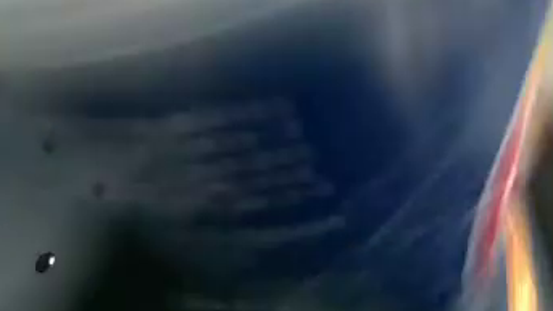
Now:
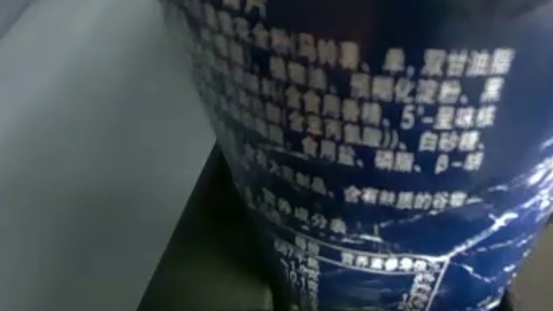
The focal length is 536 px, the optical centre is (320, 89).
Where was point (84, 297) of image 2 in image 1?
out of view
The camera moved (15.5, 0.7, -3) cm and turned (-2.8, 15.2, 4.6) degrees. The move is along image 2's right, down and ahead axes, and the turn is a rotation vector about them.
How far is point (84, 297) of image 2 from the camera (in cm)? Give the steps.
Same point in image 1: out of view, so can't triangulate
Estimated depth ~ 22.7 cm
